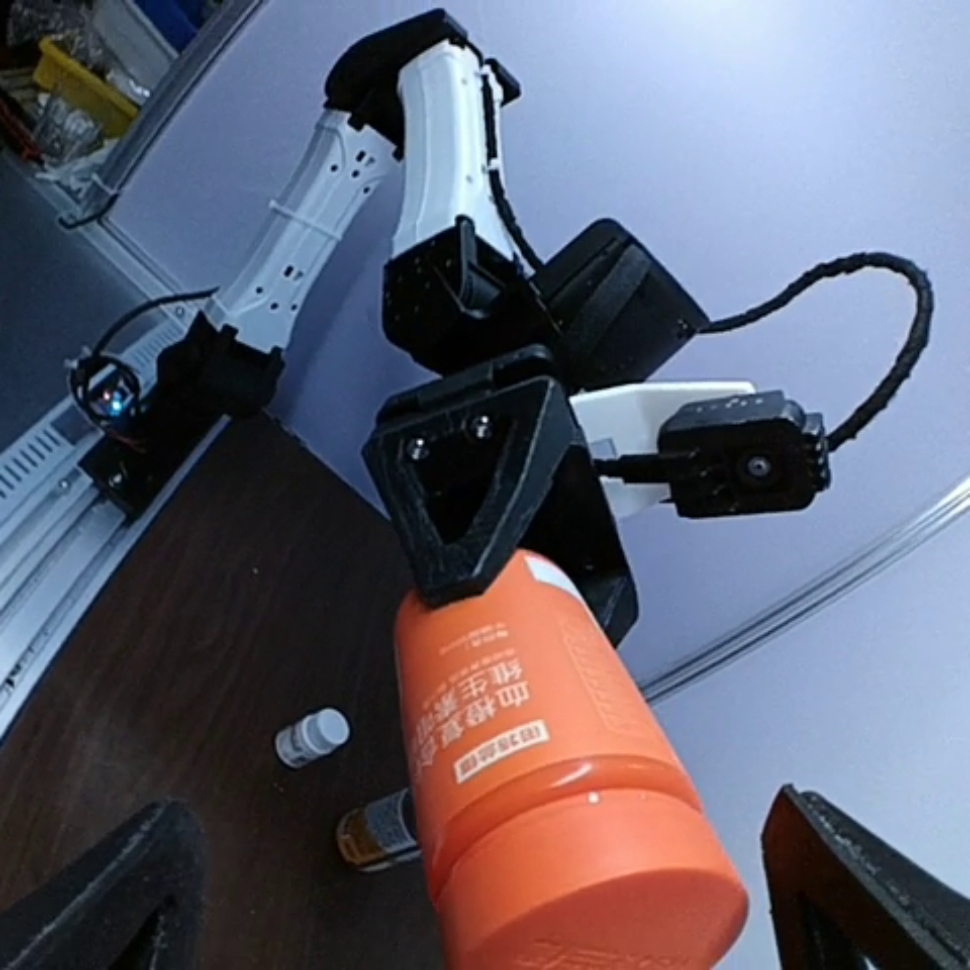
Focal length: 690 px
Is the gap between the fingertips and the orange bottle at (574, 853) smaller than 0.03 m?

Yes

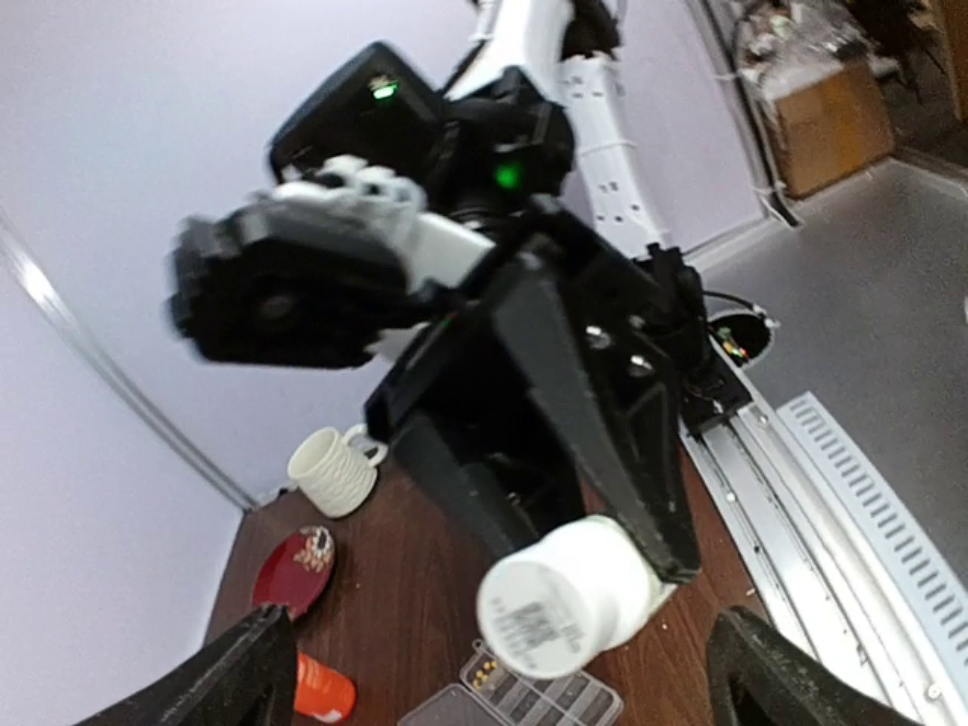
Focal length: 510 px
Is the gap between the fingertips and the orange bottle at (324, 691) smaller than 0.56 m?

Yes

